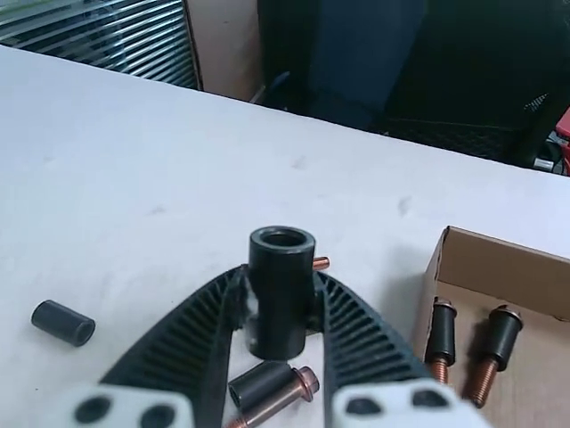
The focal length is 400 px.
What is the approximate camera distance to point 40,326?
243mm

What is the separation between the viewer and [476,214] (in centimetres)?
35.9

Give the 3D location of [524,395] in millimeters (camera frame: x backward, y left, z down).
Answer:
(-236, -135, 106)

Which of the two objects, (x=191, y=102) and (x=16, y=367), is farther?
(x=191, y=102)

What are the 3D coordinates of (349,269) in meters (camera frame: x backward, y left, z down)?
(-0.304, -0.042, 0.042)

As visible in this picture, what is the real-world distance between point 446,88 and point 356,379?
55.8 cm

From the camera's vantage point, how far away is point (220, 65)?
1.159m

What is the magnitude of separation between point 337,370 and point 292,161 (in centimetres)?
33.2

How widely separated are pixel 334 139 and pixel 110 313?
285 mm

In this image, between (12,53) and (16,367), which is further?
(12,53)

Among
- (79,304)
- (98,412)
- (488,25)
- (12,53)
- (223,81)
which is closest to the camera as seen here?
(98,412)

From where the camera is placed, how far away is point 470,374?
24.4 cm

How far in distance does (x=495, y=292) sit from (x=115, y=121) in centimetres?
40.9

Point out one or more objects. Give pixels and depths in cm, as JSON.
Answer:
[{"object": "sleeved bolt", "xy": [443, 335], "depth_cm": 24.3}, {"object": "upright sleeve", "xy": [282, 254], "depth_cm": 11.3}]

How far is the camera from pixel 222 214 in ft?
1.122

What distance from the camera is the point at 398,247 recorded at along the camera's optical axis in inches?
12.76

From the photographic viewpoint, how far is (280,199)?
1.187 ft

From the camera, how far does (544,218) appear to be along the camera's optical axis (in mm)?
361
